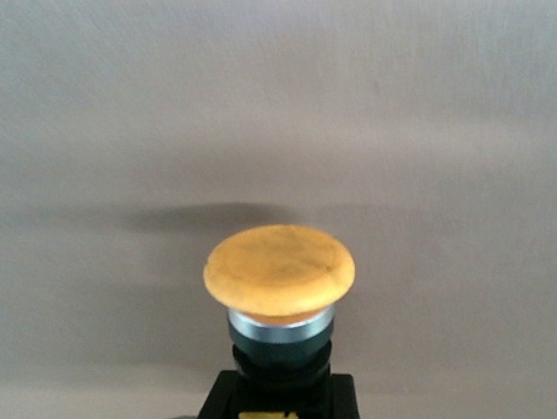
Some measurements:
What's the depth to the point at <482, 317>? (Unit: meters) About 0.171 meters
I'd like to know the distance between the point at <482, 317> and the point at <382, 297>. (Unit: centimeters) About 4.0 centimeters
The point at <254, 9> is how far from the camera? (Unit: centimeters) About 13.7 centimeters
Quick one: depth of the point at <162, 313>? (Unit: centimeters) About 17.8 centimeters
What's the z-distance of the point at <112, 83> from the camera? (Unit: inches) About 5.8 inches
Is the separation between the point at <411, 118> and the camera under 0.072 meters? No
